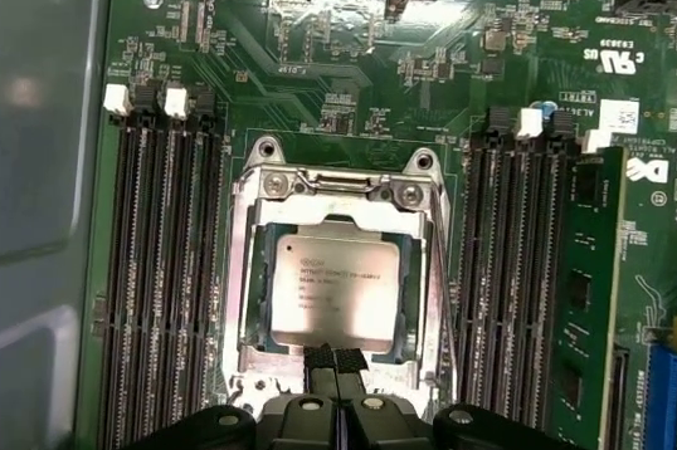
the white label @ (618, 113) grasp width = 0.5 in
